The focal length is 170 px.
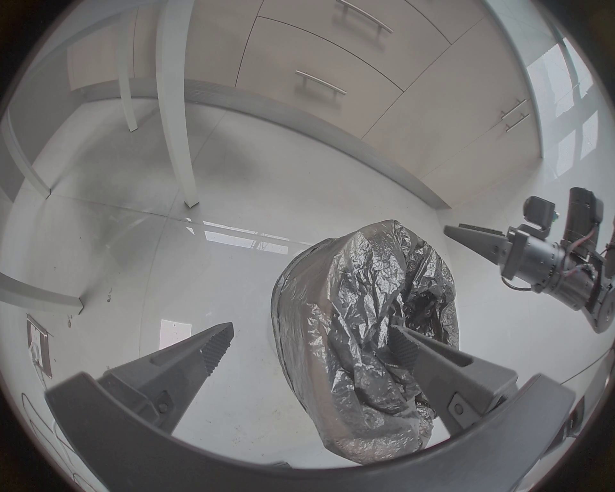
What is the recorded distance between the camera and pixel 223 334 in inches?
3.23

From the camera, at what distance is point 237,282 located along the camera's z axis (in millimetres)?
303

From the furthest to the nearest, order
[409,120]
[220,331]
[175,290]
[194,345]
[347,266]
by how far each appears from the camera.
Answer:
[409,120] > [175,290] > [347,266] > [220,331] > [194,345]

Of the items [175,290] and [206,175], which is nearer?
[175,290]

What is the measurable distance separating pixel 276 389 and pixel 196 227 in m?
0.36

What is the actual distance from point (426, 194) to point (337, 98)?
0.77 metres

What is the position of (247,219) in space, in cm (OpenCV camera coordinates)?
(-13.5, -5.6, 35.6)

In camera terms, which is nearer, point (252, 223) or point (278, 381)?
point (278, 381)

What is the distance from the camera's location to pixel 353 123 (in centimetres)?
47.1

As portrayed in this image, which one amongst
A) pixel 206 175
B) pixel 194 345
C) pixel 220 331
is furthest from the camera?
pixel 206 175

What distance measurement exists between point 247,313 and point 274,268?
10.7 centimetres

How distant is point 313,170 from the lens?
0.51 metres

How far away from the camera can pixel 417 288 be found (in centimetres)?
17.3

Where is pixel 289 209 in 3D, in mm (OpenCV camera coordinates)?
(-47, -89, 417)

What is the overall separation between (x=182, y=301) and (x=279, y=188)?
1.132ft

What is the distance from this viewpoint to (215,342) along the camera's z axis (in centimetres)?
7.3

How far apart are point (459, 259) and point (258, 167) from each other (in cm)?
111.8

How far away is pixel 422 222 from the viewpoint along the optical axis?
2.538ft

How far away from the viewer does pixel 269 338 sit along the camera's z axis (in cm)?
29.0

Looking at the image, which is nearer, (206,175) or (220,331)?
(220,331)

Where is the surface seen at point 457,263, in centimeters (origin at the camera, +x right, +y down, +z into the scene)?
(88.1, 11.2, 76.1)

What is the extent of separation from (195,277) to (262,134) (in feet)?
1.57

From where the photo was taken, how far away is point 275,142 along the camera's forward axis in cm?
48.8
